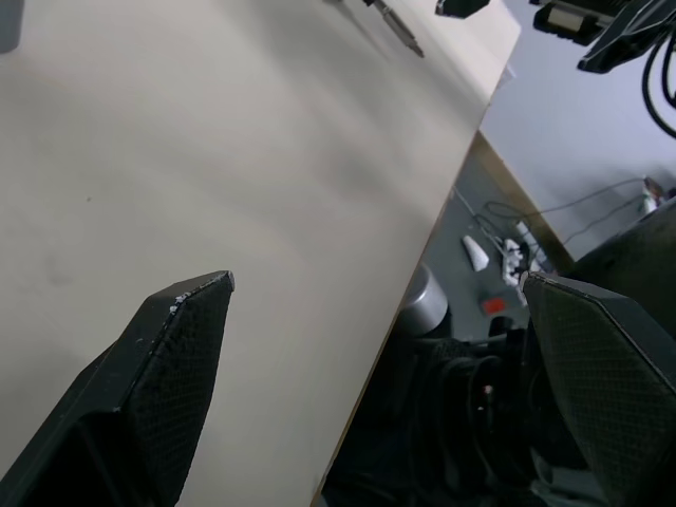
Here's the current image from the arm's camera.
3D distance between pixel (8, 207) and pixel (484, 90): 44.3 centimetres
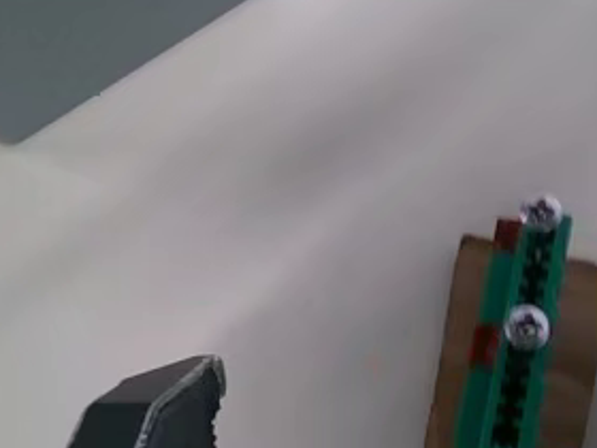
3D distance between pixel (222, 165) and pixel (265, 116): 1.4 centimetres
